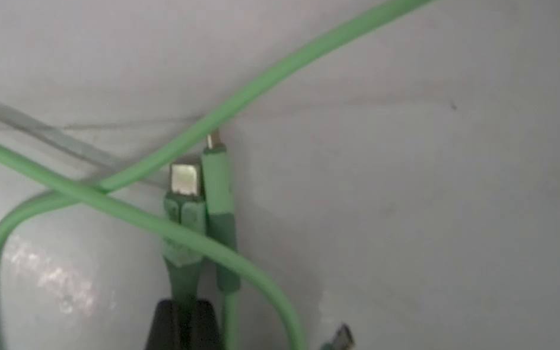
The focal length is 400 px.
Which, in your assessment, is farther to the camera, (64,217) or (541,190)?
(541,190)

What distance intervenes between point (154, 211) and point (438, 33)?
7.9 cm

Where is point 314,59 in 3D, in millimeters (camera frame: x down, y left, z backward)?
(-26, -8, -97)

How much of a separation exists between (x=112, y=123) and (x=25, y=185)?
2.7cm

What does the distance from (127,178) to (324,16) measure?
0.198 feet

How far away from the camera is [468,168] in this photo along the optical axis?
111mm

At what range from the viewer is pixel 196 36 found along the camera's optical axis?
0.295 ft

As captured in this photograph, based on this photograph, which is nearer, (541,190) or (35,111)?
(35,111)

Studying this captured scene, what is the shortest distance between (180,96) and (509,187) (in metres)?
0.082

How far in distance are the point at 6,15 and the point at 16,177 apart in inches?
1.49

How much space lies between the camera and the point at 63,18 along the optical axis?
0.082 meters

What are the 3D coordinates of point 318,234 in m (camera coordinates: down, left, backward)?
(0.013, -0.008, -0.108)

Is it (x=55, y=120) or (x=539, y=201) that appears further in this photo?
(x=539, y=201)

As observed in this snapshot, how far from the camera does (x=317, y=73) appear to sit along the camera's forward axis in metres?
0.098

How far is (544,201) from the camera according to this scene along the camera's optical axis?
11.6 cm

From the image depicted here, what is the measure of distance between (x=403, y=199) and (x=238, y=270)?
44mm

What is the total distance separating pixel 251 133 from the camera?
99 millimetres

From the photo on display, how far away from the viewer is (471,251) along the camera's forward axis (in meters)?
0.116

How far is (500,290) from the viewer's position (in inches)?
4.70

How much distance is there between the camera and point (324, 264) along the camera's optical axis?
110 millimetres

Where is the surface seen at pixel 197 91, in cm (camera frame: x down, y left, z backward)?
(-1.9, 2.0, -9.3)
